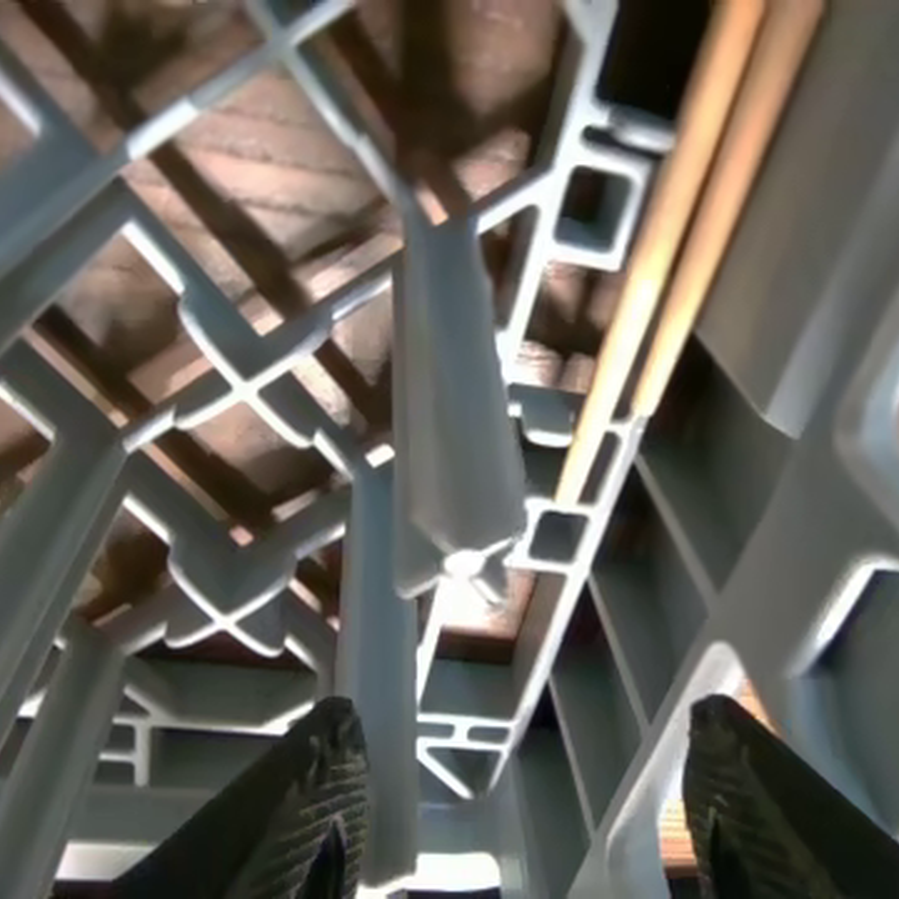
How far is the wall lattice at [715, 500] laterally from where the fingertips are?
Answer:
3.7cm to the right
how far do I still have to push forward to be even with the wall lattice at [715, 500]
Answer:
5.8cm
